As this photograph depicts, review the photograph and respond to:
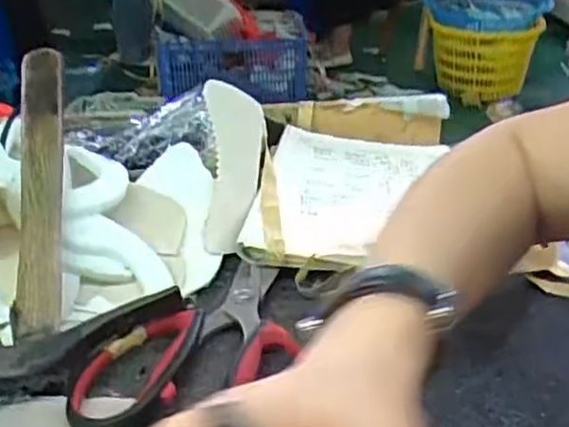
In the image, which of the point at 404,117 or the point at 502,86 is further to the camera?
the point at 502,86

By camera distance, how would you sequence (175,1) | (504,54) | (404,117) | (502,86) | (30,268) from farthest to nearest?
(502,86)
(504,54)
(175,1)
(404,117)
(30,268)

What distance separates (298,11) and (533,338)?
93.92 inches

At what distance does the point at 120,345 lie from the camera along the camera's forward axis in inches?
14.44

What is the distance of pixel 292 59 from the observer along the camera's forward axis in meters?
2.57

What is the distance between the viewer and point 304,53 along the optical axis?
261.7 centimetres

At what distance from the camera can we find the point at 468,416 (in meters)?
0.33

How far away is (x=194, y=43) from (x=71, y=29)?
520 mm

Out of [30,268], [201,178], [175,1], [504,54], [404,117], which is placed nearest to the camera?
[30,268]

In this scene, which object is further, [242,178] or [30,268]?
[242,178]

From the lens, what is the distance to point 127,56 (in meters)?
2.49

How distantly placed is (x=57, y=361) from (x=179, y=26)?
1992 millimetres

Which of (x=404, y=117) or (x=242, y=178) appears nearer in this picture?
(x=242, y=178)

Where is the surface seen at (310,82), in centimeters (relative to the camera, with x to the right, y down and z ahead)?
(10.8, -53.7, 286.8)

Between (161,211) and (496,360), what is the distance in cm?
22.8

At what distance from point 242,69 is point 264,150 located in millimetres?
1846

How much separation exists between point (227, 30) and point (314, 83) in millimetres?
716

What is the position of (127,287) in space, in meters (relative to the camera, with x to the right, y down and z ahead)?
(-0.093, 0.044, 0.416)

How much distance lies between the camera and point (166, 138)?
533 millimetres

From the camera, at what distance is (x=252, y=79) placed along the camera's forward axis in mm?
2411

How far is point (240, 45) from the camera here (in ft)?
7.12

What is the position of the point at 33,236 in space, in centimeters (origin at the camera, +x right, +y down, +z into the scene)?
(-13.9, 1.3, 39.2)

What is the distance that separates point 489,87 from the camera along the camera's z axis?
2.56 meters
